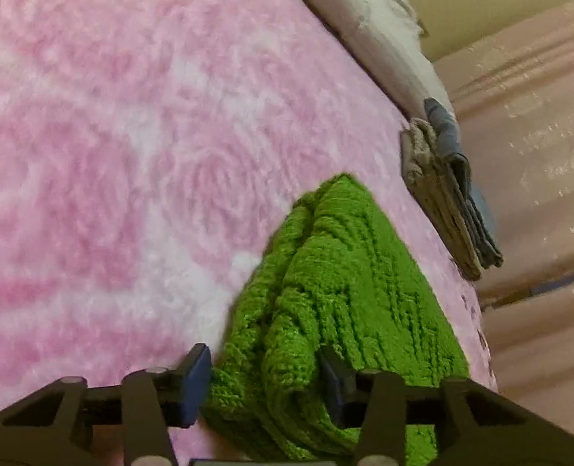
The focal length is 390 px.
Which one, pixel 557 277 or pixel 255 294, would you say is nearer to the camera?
pixel 255 294

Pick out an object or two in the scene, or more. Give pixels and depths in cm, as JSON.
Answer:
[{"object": "pink fluffy blanket", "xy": [39, 165], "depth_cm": 13.1}, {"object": "folded green knitted garment", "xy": [340, 305], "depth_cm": 18.5}]

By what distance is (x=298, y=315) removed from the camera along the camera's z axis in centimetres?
16.2

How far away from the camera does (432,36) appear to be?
6.123 feet

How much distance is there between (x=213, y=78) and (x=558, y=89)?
5.758 feet

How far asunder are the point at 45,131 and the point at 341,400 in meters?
0.152

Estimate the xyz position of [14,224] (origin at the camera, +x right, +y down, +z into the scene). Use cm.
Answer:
(-9.5, -0.5, 11.4)

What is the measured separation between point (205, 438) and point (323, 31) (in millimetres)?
691

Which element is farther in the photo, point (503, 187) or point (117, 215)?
point (503, 187)

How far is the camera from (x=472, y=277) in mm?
733

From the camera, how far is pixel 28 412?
69mm

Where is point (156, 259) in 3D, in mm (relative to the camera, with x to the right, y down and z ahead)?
(-58, 11, 166)

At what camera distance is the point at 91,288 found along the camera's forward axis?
13.1 centimetres

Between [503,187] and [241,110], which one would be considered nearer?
[241,110]

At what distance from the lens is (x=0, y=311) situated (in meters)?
0.097

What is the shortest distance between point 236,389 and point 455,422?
94 mm

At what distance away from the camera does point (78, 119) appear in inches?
6.15

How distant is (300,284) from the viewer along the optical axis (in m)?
0.182
